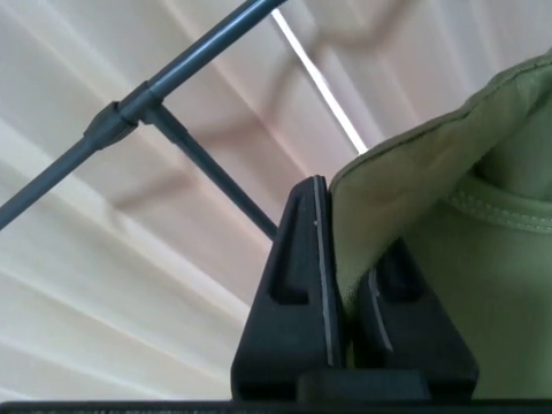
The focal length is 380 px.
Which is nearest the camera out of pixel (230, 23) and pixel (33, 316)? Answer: pixel (230, 23)
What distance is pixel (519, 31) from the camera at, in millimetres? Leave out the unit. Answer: 564
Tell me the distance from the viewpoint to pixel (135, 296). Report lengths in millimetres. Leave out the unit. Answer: 751
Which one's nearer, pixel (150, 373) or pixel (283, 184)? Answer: pixel (283, 184)
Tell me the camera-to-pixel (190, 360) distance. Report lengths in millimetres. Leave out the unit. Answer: 912
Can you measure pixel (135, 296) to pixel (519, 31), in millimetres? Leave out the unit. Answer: 829
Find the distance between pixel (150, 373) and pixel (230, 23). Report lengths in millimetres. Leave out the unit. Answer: 842
